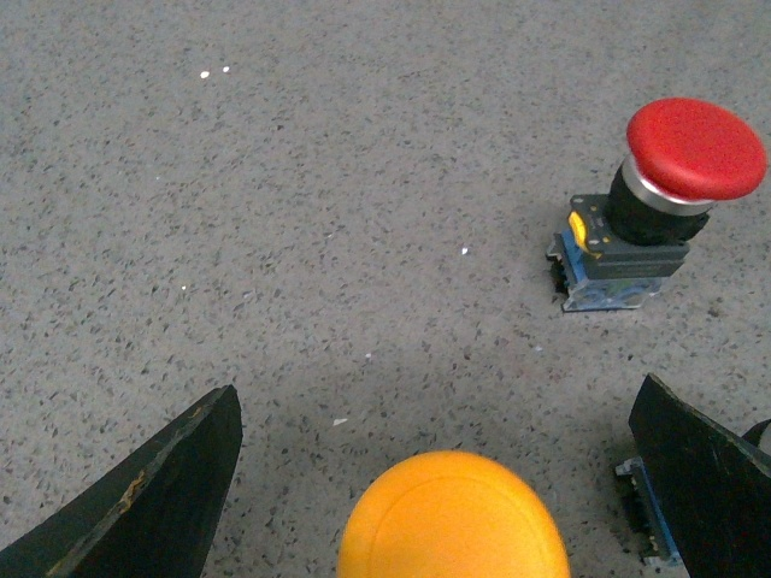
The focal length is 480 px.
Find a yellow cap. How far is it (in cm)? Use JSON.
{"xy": [453, 518], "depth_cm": 7.8}
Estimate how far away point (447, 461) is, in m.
0.08
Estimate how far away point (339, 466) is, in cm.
15.4
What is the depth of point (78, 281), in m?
0.18
